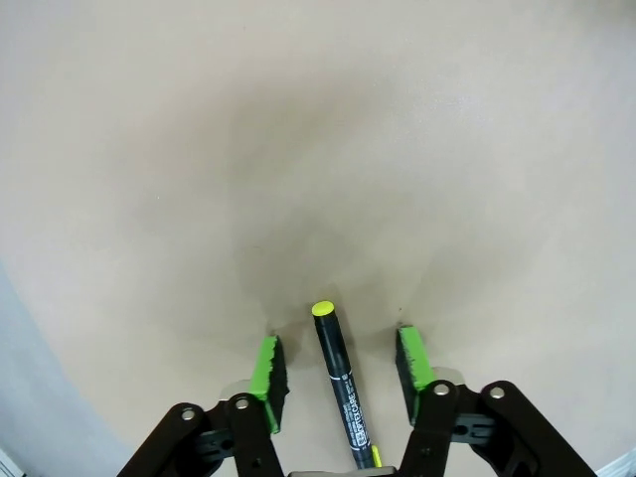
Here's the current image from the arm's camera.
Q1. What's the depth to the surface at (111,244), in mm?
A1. Roughly 148 millimetres.

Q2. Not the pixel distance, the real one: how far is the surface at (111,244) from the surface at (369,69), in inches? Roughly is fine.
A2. 5 inches

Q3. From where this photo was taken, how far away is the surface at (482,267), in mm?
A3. It's 139 millimetres away.

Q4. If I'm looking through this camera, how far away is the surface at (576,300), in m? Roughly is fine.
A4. Roughly 0.14 metres from the viewpoint.

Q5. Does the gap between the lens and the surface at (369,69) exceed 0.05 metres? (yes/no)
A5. Yes.

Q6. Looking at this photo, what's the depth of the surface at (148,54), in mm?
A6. 120 millimetres, roughly.

